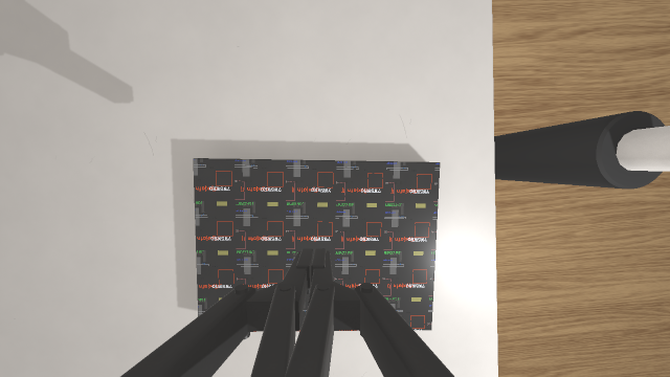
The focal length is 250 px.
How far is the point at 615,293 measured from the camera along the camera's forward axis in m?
1.093

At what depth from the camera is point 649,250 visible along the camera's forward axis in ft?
3.548

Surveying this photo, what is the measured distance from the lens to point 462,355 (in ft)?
1.060

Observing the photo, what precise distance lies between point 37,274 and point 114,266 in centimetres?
9.0

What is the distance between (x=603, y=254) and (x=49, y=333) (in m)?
1.687

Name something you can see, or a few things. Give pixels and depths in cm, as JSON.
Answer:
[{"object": "box", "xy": [313, 212], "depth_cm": 26.5}]

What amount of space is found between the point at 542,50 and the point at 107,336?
1486 mm

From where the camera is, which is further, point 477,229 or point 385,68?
point 477,229

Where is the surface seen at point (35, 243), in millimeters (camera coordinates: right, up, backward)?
(-349, -64, -292)

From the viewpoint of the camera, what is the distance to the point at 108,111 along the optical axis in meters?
0.282

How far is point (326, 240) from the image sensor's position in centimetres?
26.8

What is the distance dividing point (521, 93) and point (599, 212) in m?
0.606

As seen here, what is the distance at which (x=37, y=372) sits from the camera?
305mm

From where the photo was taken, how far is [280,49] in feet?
0.929

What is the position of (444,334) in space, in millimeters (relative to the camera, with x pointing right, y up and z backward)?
(140, -186, -320)

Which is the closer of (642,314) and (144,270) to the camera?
(144,270)

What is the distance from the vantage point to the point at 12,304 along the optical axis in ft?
0.974
